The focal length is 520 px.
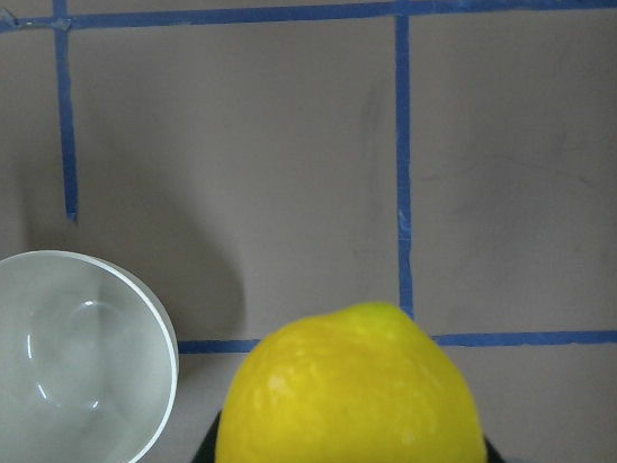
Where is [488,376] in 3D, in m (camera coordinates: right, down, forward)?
(0.135, 0.109, 0.391)

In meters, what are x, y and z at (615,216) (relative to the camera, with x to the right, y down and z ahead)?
(0.223, -0.011, 0.380)

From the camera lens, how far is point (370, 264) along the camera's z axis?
1.261 ft

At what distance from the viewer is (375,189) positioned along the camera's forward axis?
1.246 ft

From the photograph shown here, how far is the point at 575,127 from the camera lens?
0.375 m

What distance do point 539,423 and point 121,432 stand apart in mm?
316

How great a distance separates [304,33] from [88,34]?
0.508 feet

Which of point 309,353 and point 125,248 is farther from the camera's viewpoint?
point 125,248

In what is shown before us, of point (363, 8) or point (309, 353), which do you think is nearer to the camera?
point (309, 353)

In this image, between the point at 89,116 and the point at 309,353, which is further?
the point at 89,116

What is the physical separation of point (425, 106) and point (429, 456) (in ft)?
0.980

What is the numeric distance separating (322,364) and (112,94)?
317mm

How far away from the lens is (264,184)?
380mm

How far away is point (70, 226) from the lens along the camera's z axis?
384mm

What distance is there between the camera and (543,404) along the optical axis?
15.44 inches

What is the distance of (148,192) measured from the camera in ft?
1.251

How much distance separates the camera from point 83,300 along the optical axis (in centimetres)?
38.8

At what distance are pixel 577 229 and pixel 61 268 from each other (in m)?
0.377

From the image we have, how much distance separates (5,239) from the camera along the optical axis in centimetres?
38.5

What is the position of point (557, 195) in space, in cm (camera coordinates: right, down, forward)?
(18.1, -2.6, 37.9)

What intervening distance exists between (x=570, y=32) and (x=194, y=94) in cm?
27.0
